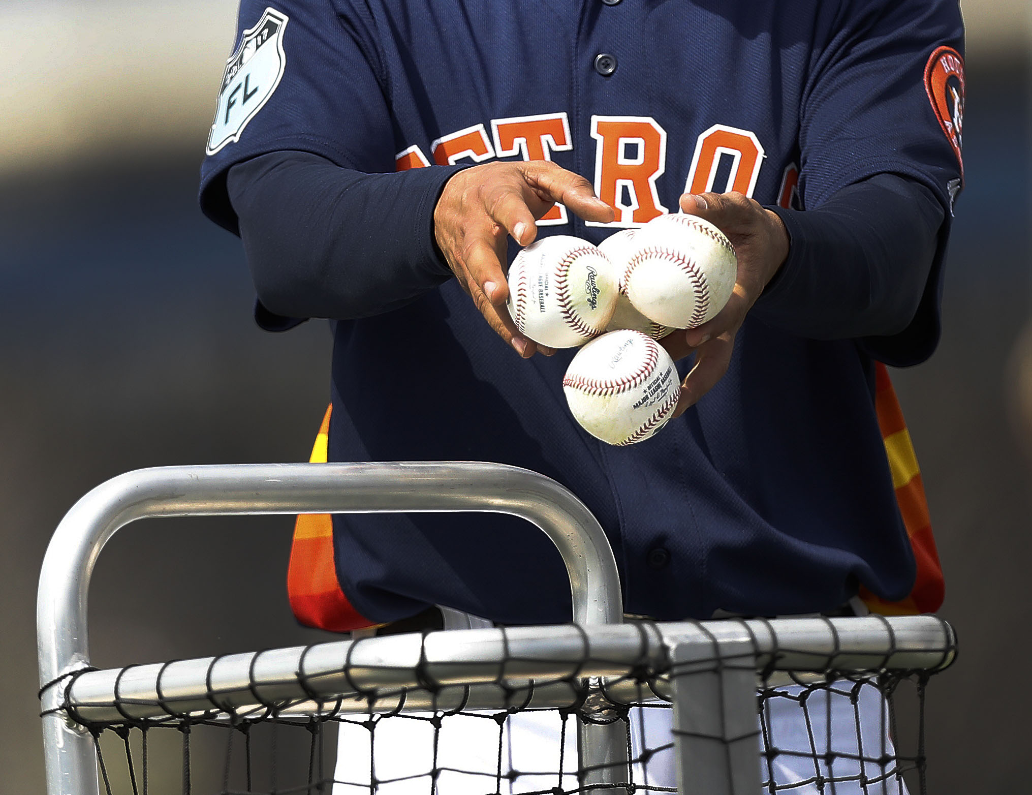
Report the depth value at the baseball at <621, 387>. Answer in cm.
about 116.1 cm
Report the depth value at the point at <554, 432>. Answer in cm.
about 131.2 cm
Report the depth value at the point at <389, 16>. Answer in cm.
about 137.6 cm
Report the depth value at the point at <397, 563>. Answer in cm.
about 132.7 cm
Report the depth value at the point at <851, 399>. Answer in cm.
about 137.7 cm
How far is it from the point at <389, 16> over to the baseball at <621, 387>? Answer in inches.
about 15.5 in
